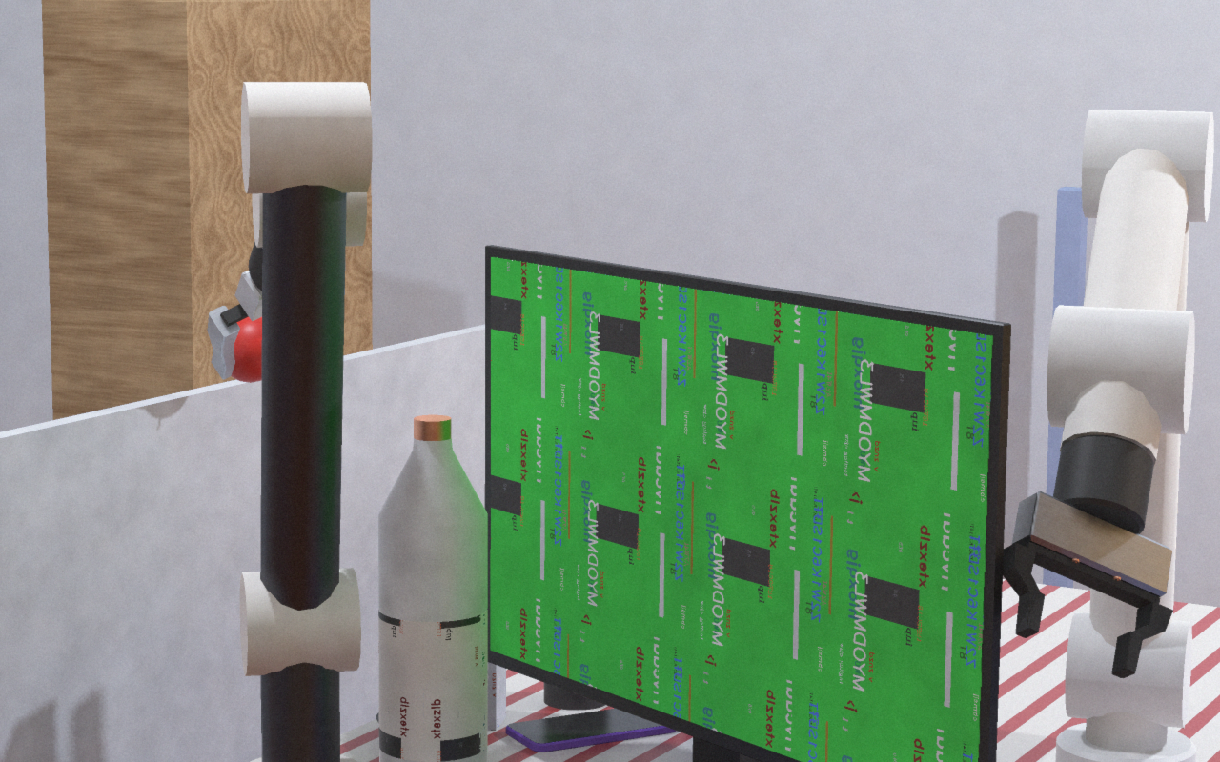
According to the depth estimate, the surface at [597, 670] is 207 cm from the camera.
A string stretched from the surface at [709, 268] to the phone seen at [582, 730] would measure 236 cm.
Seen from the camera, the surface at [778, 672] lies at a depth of 189 cm.
